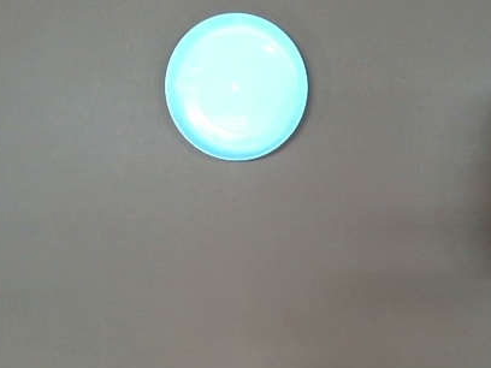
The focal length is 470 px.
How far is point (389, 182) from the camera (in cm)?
63.4
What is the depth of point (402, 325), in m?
0.666
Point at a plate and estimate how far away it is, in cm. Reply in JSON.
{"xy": [235, 79], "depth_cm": 61.3}
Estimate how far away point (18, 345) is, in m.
0.681
